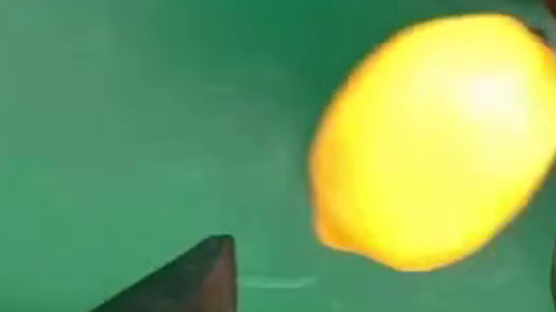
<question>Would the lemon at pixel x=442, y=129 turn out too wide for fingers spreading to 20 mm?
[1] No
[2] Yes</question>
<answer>[2] Yes</answer>
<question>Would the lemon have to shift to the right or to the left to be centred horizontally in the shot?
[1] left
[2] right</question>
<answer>[1] left</answer>
